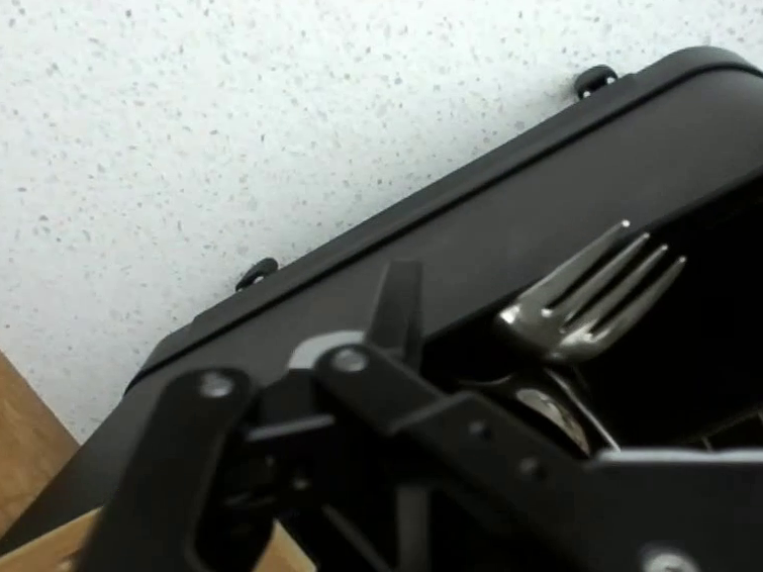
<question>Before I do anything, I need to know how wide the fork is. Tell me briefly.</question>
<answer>2.3cm, roughly.</answer>
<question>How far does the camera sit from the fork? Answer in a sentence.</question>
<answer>It's 17.9cm away.</answer>
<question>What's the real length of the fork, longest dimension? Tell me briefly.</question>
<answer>About 4.2cm, I think.</answer>
